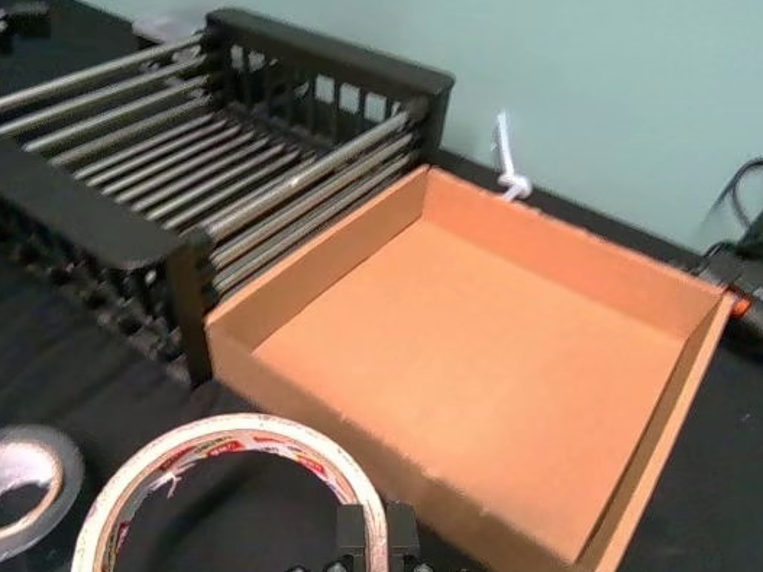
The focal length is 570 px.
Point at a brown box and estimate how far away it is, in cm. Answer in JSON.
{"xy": [504, 362], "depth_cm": 31.2}
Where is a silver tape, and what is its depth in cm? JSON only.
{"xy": [9, 459], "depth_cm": 23.8}
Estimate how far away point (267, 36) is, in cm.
41.3
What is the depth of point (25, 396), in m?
0.282
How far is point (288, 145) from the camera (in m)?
0.450
